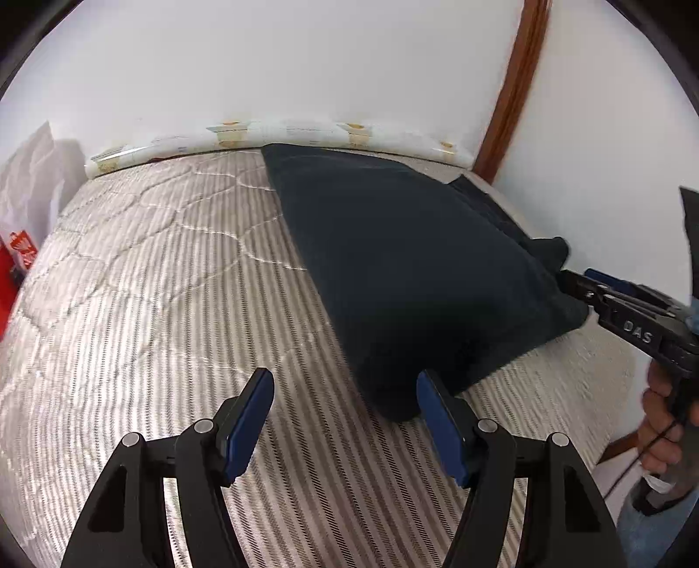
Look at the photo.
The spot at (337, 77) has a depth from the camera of 383 millimetres.
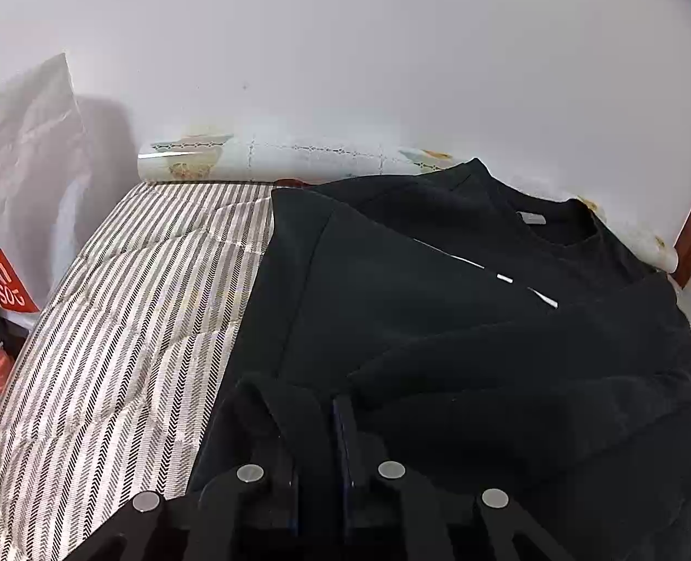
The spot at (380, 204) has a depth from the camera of 259 millimetres.
